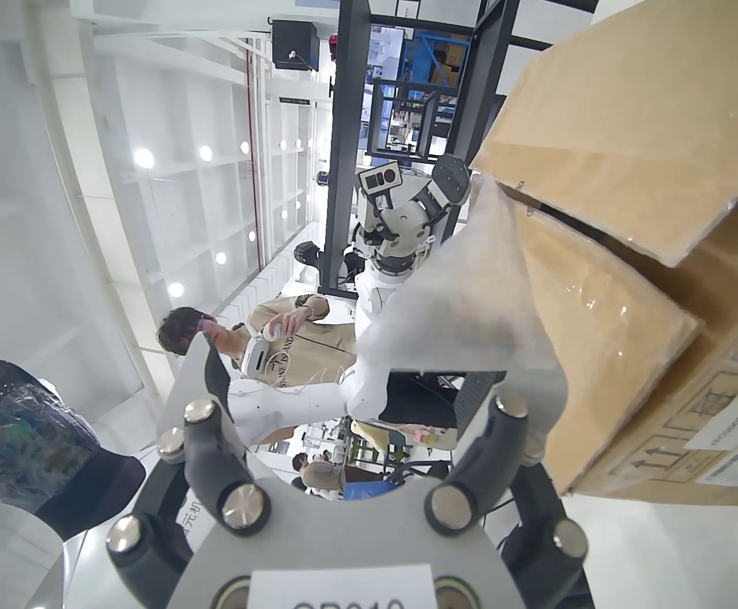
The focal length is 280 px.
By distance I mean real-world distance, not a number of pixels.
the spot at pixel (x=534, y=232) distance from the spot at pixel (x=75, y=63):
3951 mm.
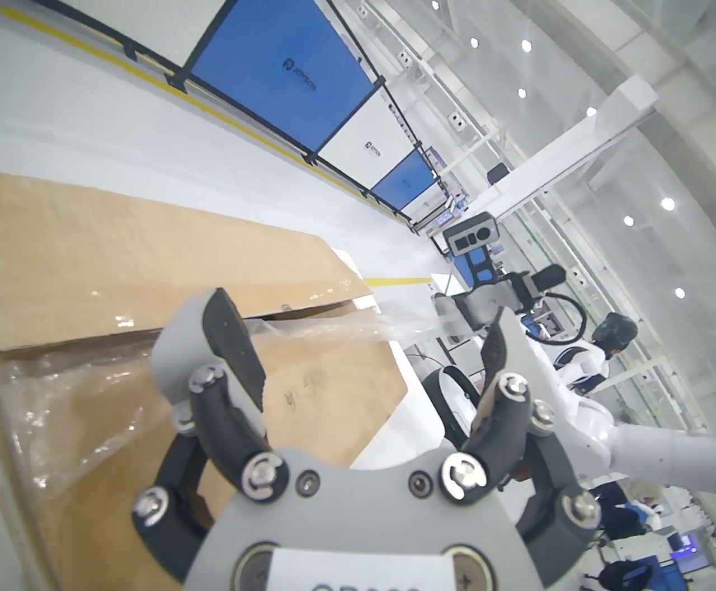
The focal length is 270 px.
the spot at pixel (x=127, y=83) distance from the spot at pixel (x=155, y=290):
2100 mm.
